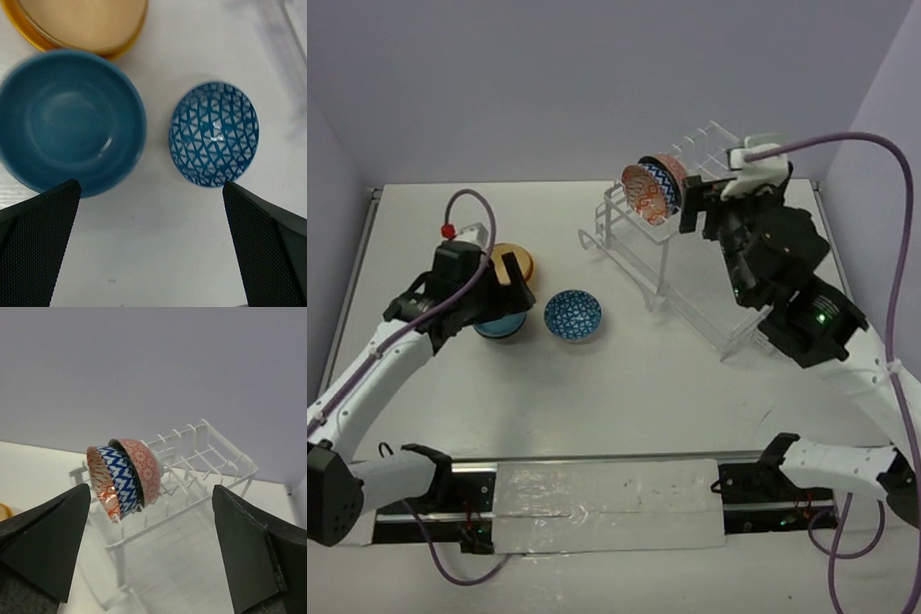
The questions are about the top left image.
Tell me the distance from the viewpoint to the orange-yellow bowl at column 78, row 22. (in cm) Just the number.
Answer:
25
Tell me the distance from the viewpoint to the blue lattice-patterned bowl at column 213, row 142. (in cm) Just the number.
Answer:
32
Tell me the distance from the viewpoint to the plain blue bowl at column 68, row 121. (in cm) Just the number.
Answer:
23
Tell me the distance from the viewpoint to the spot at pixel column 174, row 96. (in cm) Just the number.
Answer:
31
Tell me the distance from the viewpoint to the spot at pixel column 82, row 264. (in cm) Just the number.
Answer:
30
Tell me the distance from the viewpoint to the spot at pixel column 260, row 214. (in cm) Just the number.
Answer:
9
